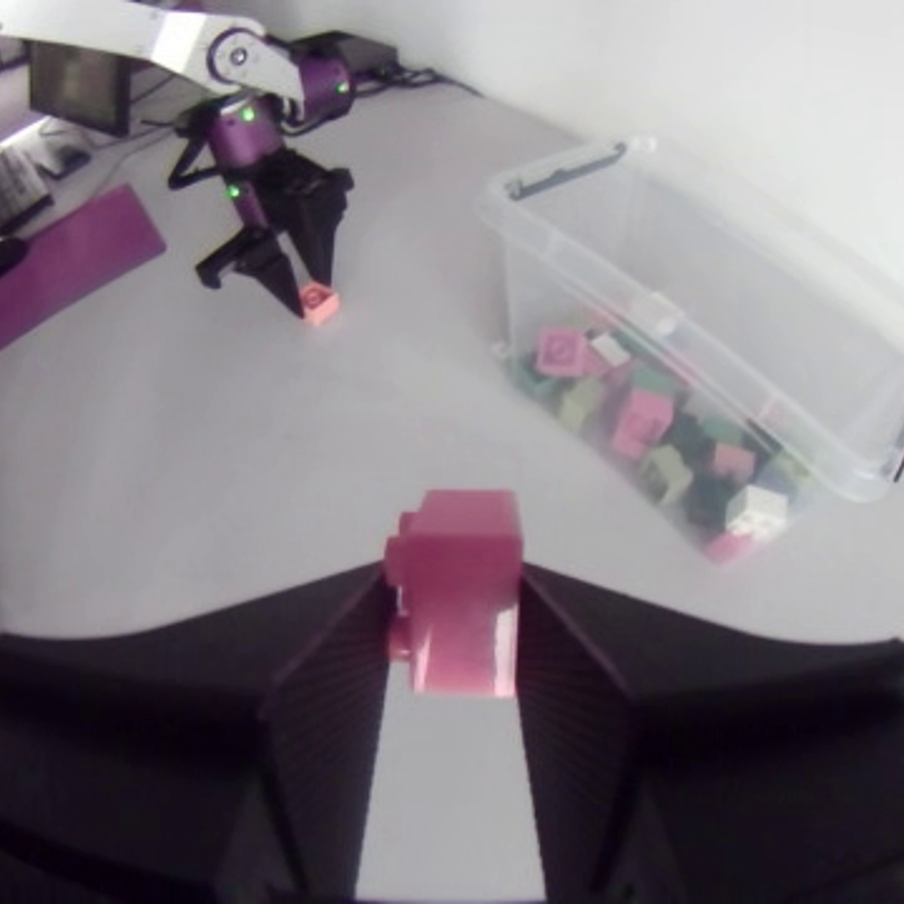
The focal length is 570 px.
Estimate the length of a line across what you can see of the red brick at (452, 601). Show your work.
Actual size: about 3.8 cm
Edge pixels: (452, 490), (452, 694)
Size in pixels = 694 - 490 = 204 px
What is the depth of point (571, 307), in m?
0.335
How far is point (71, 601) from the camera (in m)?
0.339
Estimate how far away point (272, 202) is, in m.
0.392
